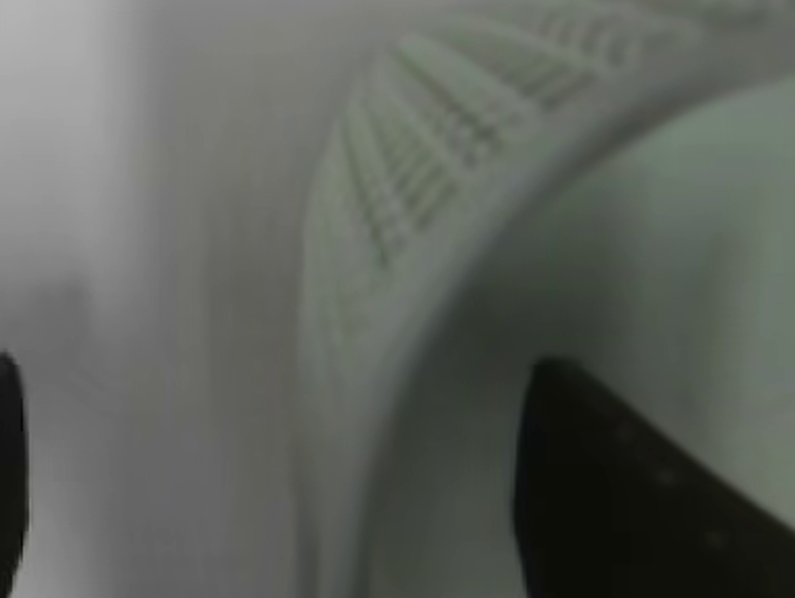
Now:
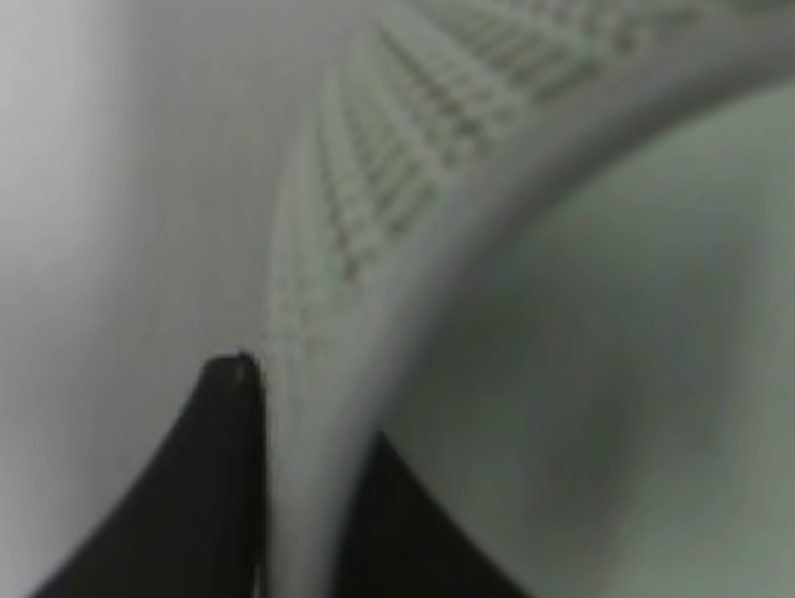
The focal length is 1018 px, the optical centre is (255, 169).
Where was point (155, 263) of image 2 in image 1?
[168, 284]
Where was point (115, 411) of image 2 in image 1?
[132, 425]
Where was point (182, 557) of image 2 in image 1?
on the gripper
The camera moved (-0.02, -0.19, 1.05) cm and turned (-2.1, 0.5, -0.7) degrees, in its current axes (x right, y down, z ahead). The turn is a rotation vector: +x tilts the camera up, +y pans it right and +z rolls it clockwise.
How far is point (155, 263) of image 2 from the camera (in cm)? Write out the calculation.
Match in image 1: (168, 284)
Lens distortion: small
Corrected for the turn = (168, 284) rotated by (2.1, -0.5, 0.7) degrees = (158, 245)
Disparity in y = 245 - 263 = -18 px
Pixels from centre = 245 - 169 = 76 px
Depth = (focal length * move down - pixels from centre * move ahead) / disparity = (1018 * (-0.19) - 76 * 1.05) / (-18) = (-193.42 - 79.8) / (-18) = -273.22 / (-18) = 15.2 cm
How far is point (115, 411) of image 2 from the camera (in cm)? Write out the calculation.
Match in image 1: (132, 425)
Lens distortion: small
Corrected for the turn = (132, 425) rotated by (2.1, -0.5, 0.7) degrees = (121, 384)
Disparity in y = 384 - 411 = -27 px
Pixels from centre = 384 - 169 = 215 px
Depth = (focal length * move down - pixels from centre * move ahead) / disparity = (1018 * (-0.19) - 215 * 1.05) / (-27) = (-193.42 - 225.75) / (-27) = -419.17 / (-27) = 15.5 cm
